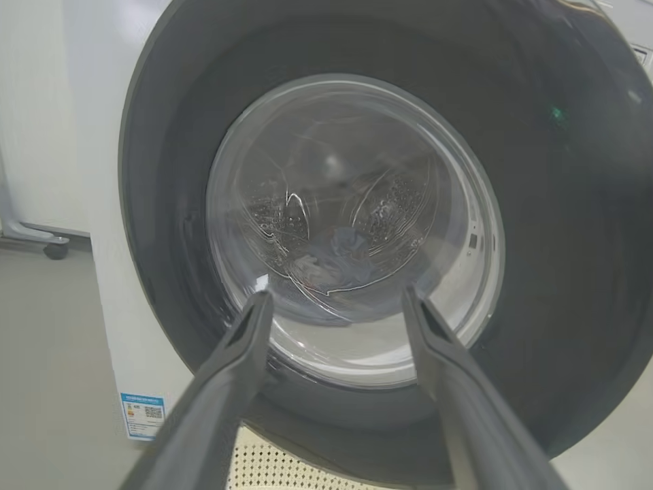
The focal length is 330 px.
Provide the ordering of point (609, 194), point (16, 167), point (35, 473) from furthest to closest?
1. point (16, 167)
2. point (35, 473)
3. point (609, 194)

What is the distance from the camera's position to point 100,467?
0.446 m

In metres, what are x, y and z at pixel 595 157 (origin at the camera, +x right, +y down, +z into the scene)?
(0.147, -0.048, 0.178)

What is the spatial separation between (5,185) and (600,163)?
48.02 inches

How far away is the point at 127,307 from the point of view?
0.406 meters

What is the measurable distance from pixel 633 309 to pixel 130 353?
52.5 centimetres

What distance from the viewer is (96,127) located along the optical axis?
0.302 metres

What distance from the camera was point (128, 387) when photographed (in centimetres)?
46.8

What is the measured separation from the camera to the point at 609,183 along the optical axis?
17.8 centimetres

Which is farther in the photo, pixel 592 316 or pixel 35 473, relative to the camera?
pixel 35 473

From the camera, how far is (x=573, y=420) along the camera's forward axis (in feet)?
0.694

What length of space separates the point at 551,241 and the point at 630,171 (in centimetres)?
5.7

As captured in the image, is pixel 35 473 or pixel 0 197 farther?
pixel 0 197

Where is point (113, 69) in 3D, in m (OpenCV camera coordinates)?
(-0.176, -0.146, 0.278)

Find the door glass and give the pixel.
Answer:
[356,224]

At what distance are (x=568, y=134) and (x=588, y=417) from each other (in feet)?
0.596

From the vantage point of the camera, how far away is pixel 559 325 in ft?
0.710

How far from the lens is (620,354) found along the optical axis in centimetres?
19.5
